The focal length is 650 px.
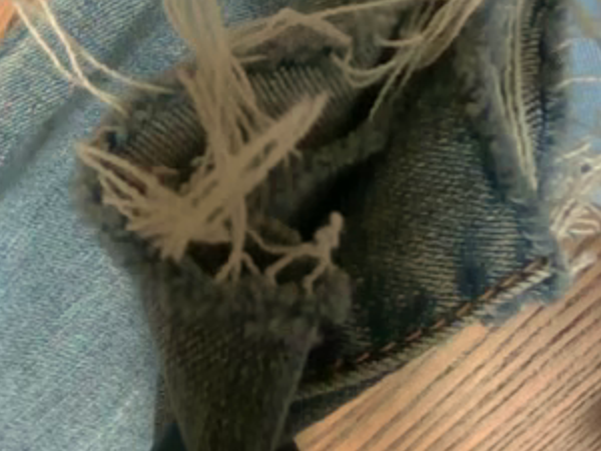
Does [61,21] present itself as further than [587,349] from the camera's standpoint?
No

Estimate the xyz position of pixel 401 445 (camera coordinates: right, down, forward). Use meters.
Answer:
(0.029, 0.064, 0.197)

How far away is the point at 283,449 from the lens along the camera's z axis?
0.078 meters

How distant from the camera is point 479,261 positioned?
13.3 cm

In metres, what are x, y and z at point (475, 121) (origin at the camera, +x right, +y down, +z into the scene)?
(0.034, -0.021, 0.133)

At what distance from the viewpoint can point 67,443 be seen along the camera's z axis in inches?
7.58

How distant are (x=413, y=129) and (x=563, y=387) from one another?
0.101 m

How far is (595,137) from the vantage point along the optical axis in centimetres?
15.9

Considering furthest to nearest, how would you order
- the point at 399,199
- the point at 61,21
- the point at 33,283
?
the point at 33,283 > the point at 61,21 > the point at 399,199

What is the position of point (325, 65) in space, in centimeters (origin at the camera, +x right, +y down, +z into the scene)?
(0.5, -3.3, 13.4)

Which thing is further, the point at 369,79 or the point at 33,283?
the point at 33,283

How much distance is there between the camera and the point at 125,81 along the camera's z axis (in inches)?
6.23

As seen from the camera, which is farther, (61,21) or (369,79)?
(61,21)

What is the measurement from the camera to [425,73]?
0.445 ft

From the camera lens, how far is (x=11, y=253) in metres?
0.172

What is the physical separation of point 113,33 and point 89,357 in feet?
0.300

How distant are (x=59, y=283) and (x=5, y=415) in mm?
48

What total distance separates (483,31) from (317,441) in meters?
0.124

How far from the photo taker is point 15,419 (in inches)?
7.44

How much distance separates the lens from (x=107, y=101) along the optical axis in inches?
6.30

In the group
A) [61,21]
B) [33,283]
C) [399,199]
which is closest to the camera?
[399,199]

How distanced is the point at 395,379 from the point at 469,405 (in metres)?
0.023
